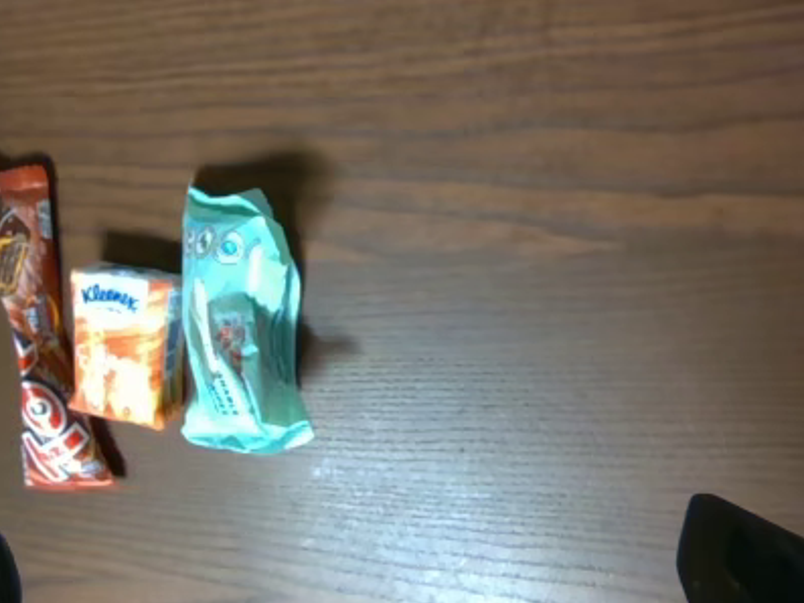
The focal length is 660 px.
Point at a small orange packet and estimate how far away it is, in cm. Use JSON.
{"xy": [128, 391], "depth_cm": 30.9}
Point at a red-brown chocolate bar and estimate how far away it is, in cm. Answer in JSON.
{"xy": [3, 199], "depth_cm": 32.2}
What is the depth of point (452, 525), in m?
0.32
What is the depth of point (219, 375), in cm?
27.7
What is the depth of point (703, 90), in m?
0.25
